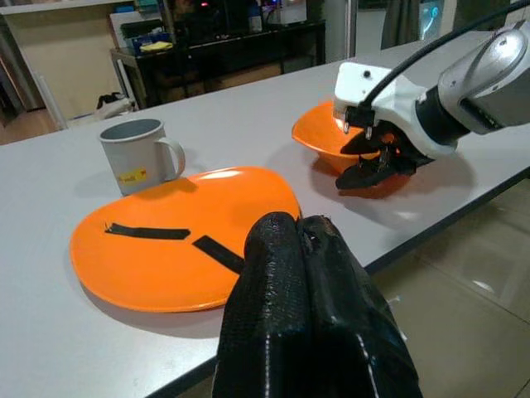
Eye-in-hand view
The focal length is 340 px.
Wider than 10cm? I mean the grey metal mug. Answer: no
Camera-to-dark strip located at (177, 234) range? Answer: Close to 34.7cm.
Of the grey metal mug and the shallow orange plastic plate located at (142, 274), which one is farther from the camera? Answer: Farther: the grey metal mug
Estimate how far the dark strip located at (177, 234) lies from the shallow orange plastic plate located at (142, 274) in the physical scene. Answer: Around 6.0cm.
